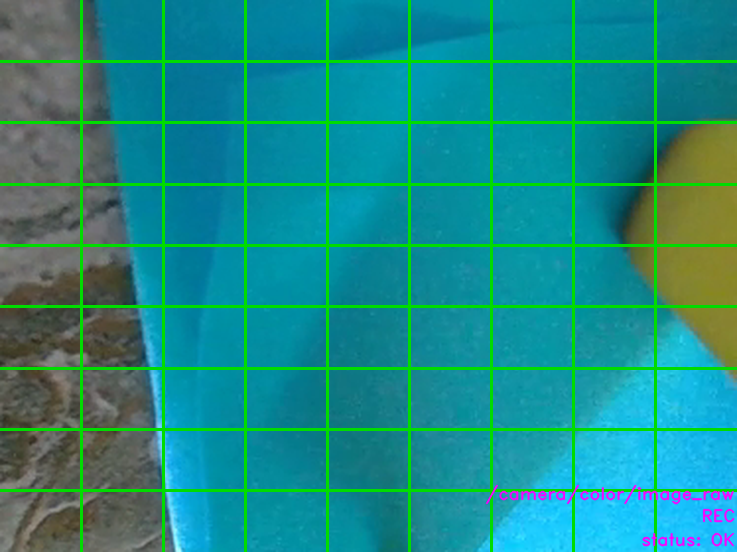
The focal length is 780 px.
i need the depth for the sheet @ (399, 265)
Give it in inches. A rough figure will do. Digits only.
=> 3
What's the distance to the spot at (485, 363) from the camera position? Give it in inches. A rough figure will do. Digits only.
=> 3
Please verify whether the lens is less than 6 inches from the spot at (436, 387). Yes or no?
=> Yes
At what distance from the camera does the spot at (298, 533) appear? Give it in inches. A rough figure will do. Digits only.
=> 3
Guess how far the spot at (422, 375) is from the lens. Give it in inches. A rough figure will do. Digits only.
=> 3
